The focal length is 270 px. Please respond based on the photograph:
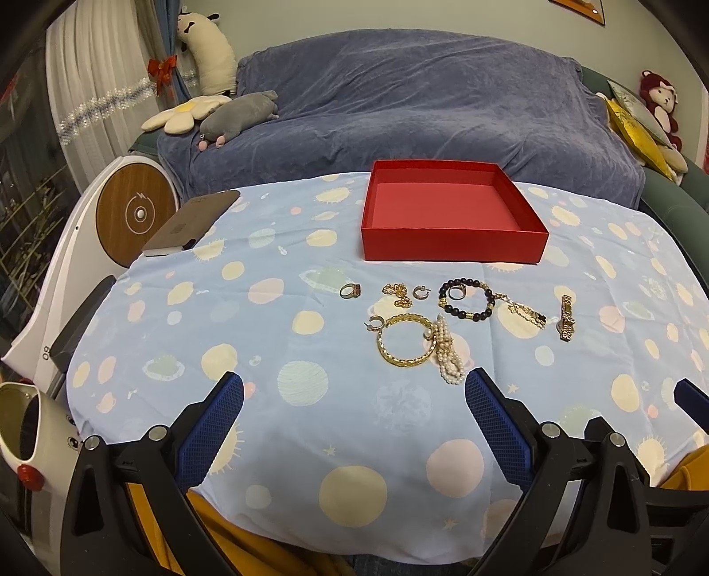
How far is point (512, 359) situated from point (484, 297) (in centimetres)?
8.3

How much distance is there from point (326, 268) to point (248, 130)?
43.77 inches

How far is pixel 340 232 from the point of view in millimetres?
399

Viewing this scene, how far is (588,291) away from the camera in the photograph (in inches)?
10.63

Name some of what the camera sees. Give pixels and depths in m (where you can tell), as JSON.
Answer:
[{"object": "pearl strand", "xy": [450, 355]}, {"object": "light blue planet-print cloth", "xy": [266, 337], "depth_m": 0.282}, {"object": "blue cover", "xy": [399, 102], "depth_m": 1.008}, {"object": "gold chain", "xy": [527, 315]}, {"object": "brown notebook", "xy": [191, 224], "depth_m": 0.467}, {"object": "dark bead bracelet", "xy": [468, 299]}]

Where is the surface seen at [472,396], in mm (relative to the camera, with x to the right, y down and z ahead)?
(48, 41, 102)

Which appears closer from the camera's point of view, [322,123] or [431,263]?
[431,263]

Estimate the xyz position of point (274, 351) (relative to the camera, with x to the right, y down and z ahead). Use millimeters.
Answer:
(-83, 54, 269)

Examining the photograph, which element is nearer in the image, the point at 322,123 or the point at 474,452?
the point at 474,452

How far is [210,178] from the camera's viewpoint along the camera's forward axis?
99.3 cm

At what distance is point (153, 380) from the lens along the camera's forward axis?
9.82 inches

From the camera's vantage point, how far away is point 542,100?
0.85 meters

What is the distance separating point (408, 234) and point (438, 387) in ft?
0.57

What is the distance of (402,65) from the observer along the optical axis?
94.7 cm

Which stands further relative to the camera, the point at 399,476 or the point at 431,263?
the point at 431,263

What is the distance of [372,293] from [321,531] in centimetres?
24.5

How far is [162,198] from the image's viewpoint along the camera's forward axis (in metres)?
0.93

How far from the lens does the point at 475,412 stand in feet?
0.32
